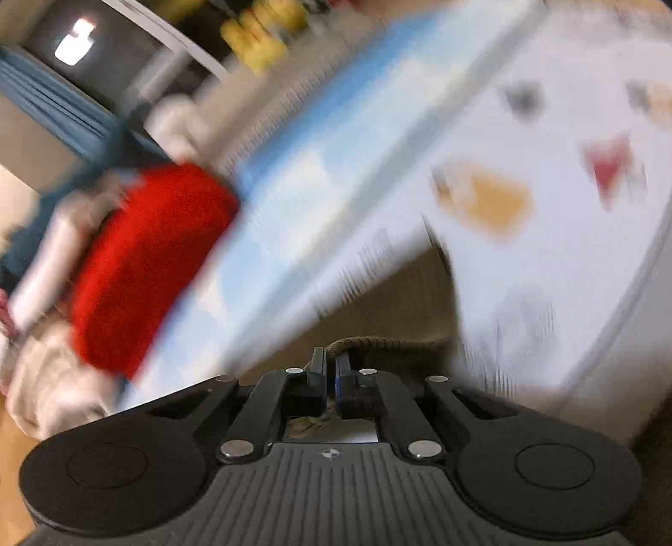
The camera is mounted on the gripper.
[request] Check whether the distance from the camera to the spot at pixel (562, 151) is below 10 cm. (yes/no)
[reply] No.
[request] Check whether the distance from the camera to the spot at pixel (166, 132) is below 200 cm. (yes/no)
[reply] Yes.
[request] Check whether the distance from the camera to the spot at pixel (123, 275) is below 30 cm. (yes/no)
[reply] No.
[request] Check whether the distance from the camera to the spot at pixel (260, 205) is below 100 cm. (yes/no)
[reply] Yes.
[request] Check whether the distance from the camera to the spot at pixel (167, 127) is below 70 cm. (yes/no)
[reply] No.
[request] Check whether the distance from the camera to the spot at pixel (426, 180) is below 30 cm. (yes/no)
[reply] No.
